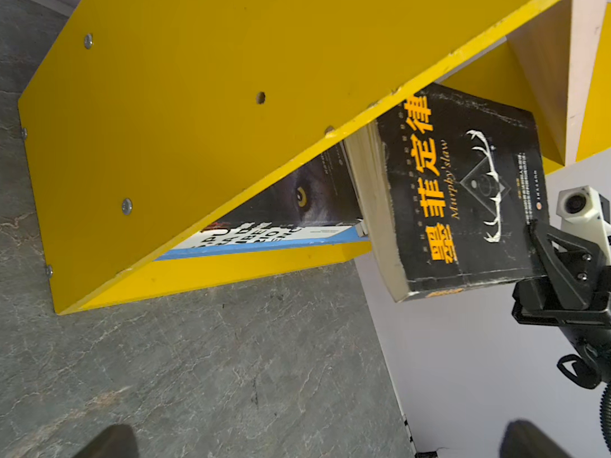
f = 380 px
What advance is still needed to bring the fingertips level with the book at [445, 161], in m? about 0.203 metres
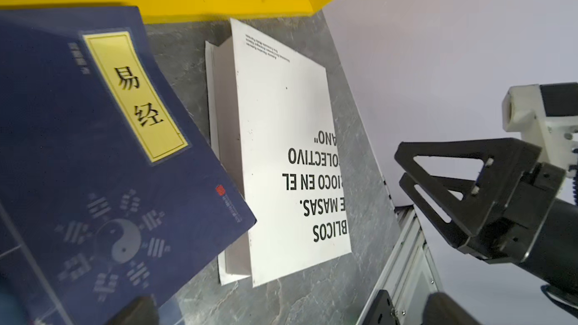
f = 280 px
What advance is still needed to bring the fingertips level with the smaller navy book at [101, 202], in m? about 0.077 metres
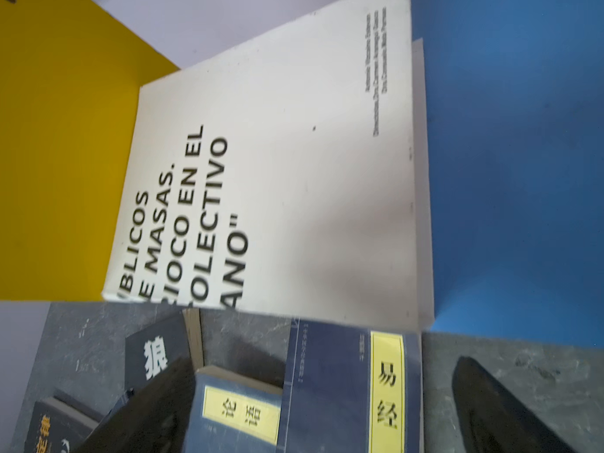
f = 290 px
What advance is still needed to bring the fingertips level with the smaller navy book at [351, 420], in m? about 0.090 metres
